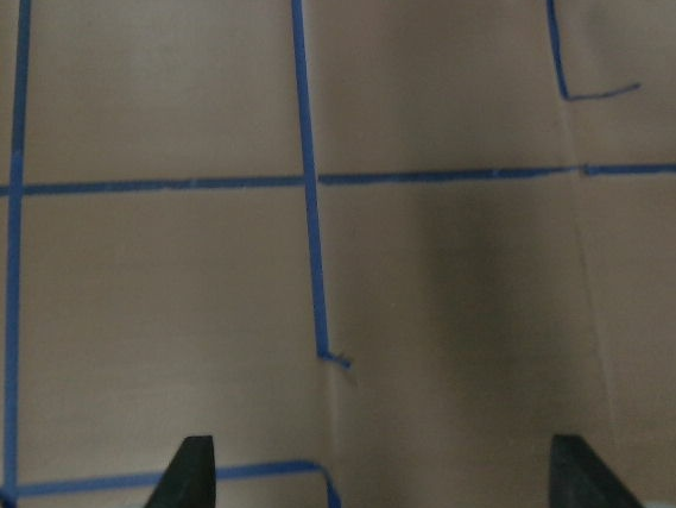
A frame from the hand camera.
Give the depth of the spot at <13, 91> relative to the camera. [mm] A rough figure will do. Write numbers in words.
four hundred fifty-four millimetres
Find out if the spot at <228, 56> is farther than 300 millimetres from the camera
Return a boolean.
true
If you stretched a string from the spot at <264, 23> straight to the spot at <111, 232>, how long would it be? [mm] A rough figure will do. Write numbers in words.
two hundred seventeen millimetres
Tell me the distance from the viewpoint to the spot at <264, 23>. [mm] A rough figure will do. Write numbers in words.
four hundred sixty-five millimetres
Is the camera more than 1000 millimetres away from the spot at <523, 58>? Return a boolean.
false
